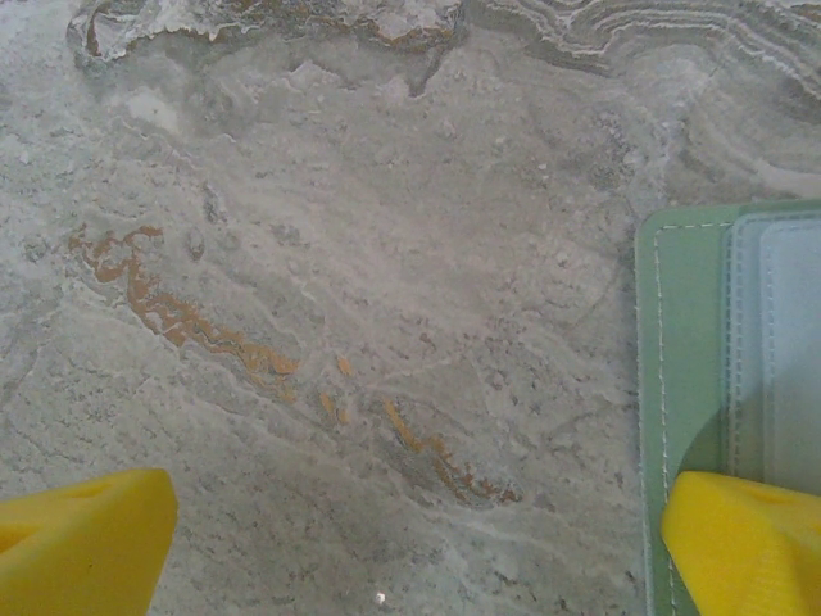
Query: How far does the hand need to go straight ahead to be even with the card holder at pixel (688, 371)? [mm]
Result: 13 mm
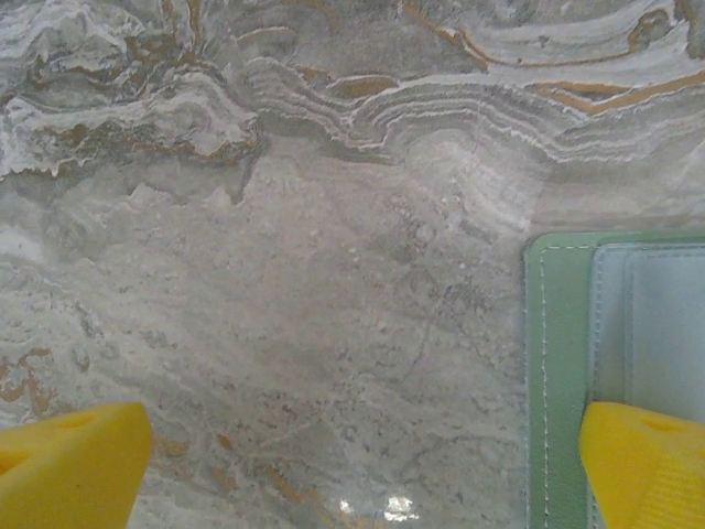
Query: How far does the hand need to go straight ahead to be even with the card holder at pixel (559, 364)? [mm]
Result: 10 mm
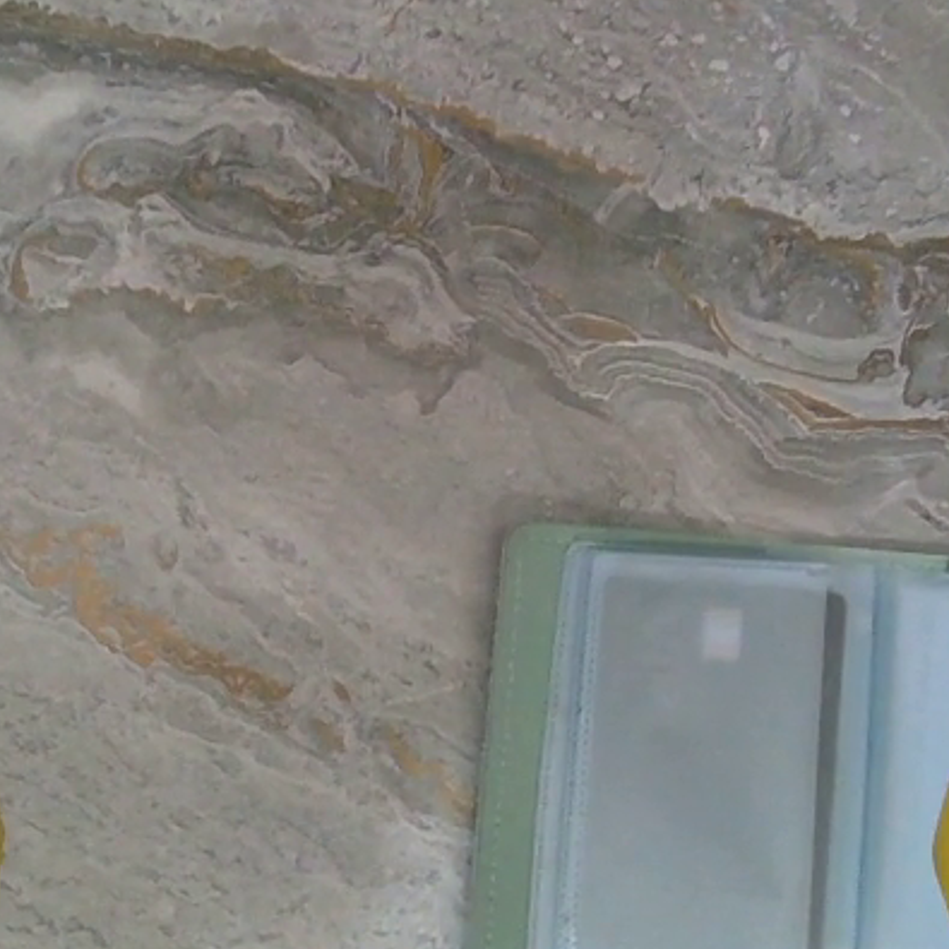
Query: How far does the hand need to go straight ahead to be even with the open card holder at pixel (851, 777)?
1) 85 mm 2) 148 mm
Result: 1)
